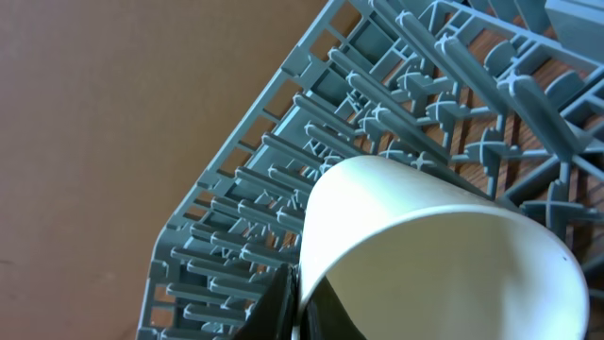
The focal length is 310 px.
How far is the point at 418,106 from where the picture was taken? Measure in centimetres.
27.5
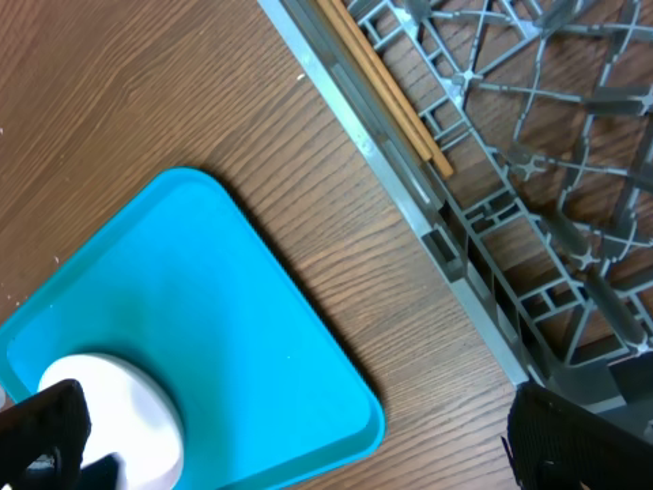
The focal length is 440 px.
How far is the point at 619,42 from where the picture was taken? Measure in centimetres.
25.7
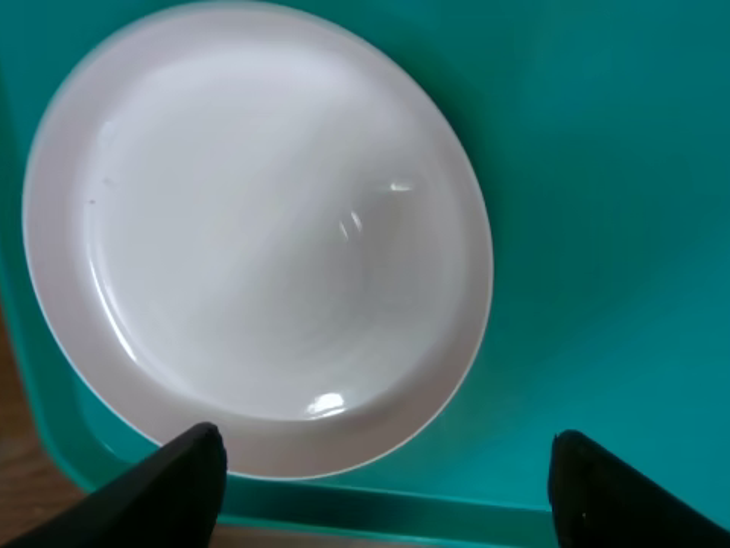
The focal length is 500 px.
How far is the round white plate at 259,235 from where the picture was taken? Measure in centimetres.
19.9
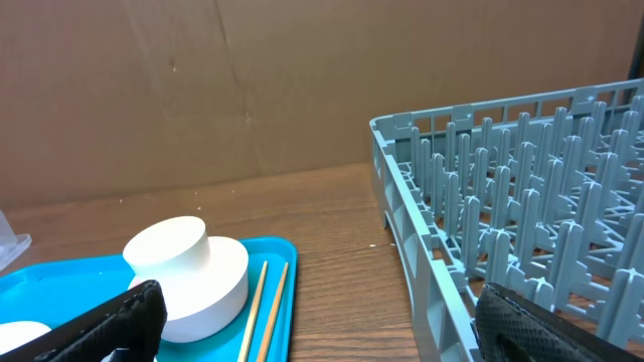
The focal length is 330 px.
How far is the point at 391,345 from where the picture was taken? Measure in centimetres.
27.8
